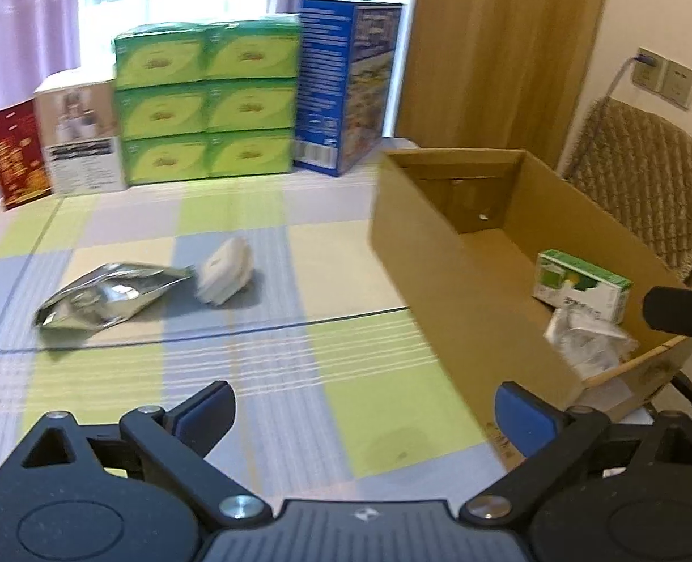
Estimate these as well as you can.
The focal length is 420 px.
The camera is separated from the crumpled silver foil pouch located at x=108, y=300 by 38 centimetres.
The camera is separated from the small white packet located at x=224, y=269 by 40 centimetres.
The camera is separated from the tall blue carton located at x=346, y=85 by 57 centimetres.
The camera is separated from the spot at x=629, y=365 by 24 centimetres.
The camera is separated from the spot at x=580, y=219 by 44 centimetres.
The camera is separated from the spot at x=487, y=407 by 33 centimetres.
